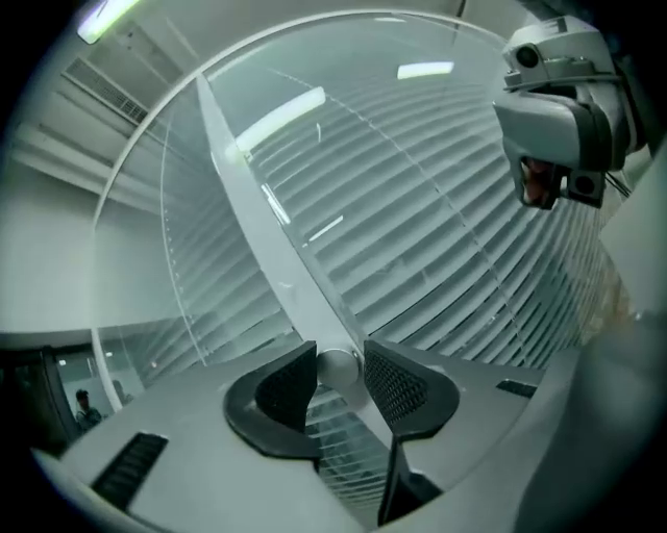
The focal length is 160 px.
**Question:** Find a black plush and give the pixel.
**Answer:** no black plush in this image

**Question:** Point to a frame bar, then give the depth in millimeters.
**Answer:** <262, 209>, 137 mm

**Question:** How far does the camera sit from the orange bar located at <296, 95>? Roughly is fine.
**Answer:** not in frame

